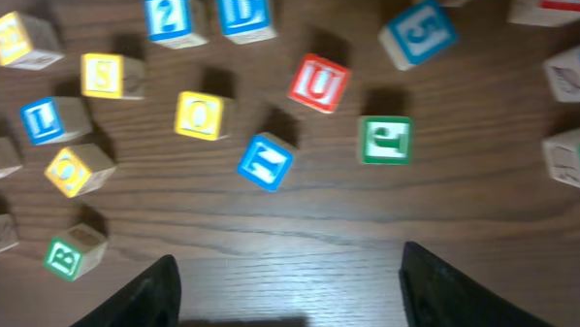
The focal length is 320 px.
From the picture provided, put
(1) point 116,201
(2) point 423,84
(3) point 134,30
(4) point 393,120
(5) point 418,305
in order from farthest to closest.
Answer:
(1) point 116,201 > (3) point 134,30 > (2) point 423,84 > (4) point 393,120 > (5) point 418,305

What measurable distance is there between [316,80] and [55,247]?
0.808 feet

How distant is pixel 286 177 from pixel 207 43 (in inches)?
4.68

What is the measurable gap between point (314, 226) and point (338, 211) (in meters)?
0.023

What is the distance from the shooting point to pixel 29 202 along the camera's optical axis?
0.923 ft

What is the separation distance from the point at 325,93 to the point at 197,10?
0.110 m

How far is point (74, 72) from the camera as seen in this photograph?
255 millimetres

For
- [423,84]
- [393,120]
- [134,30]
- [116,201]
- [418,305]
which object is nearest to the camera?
[418,305]

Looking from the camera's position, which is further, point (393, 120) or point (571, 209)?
point (571, 209)

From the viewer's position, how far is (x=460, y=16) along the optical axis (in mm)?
212

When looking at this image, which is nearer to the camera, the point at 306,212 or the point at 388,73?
the point at 388,73

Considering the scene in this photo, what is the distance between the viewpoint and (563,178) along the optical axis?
20.8 centimetres

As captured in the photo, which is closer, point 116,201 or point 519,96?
point 519,96

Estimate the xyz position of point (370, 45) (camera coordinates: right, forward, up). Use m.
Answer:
(0.057, 0.222, 0.083)

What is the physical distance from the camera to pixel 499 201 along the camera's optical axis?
228mm

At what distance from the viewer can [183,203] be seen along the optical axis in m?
0.261

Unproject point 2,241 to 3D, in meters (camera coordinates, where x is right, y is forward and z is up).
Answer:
(-0.260, 0.275, -0.070)

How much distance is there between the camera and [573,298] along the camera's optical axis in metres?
0.232

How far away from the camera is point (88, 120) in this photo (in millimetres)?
258

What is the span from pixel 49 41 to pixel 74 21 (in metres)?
0.024

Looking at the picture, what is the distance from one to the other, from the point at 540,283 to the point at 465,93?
0.493 feet

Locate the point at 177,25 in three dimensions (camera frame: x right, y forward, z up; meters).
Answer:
(-0.076, 0.207, 0.092)

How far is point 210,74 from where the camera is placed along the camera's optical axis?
0.240m
